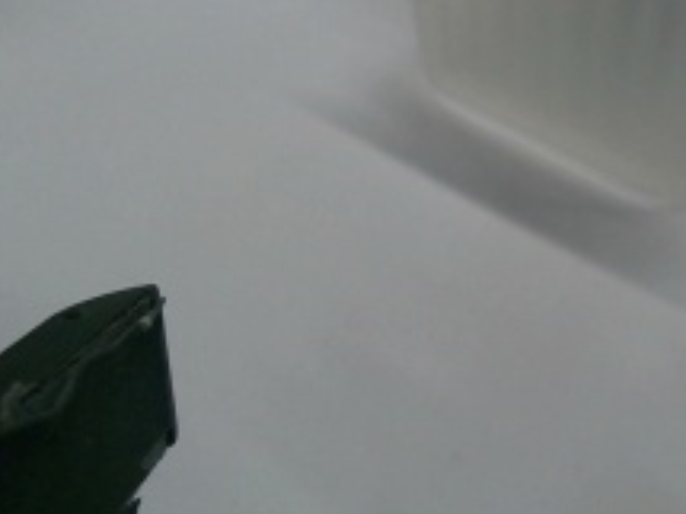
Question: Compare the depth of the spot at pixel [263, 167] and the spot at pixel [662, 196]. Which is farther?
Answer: spot at pixel [263, 167]

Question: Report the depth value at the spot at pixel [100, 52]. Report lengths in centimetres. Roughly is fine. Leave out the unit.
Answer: 35

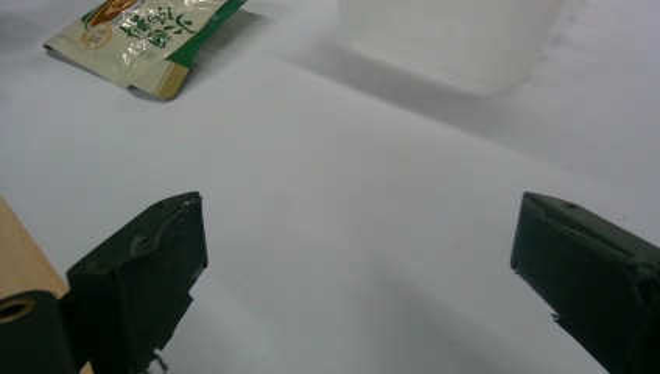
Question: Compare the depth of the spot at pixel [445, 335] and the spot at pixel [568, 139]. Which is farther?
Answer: spot at pixel [568, 139]

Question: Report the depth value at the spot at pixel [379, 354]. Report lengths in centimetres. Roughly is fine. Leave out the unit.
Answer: 13

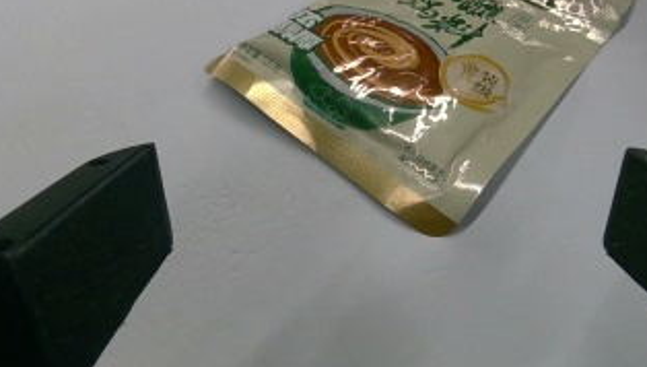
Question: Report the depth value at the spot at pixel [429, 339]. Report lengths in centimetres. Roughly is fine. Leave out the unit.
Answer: 13

